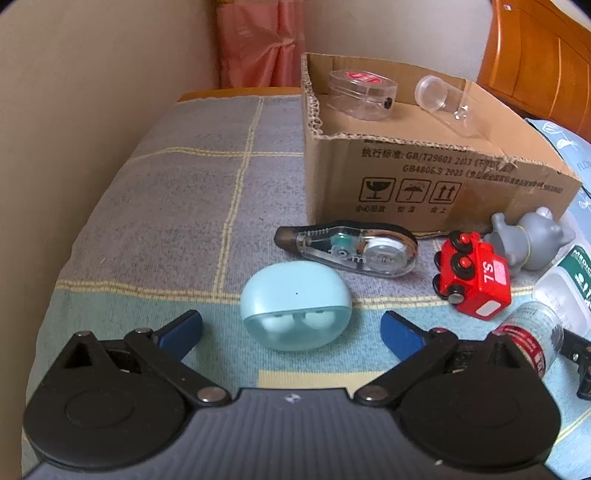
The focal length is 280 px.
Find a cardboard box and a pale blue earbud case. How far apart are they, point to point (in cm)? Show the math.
Cardboard box: pixel (425, 178), depth ≈ 14.3 cm
Pale blue earbud case: pixel (296, 310), depth ≈ 12.7 cm
Offset across the image ≈ 10.2 cm
Depth offset = 14.3 − 12.7 = 1.6 cm
Total distance = √(offset across the image² + depth offset²) = √(10.2² + 1.6²) = 10.3 cm
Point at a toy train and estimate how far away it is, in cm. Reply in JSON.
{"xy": [472, 273], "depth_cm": 13.7}
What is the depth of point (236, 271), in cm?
16.8
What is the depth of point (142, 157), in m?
0.242
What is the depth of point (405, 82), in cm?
30.1
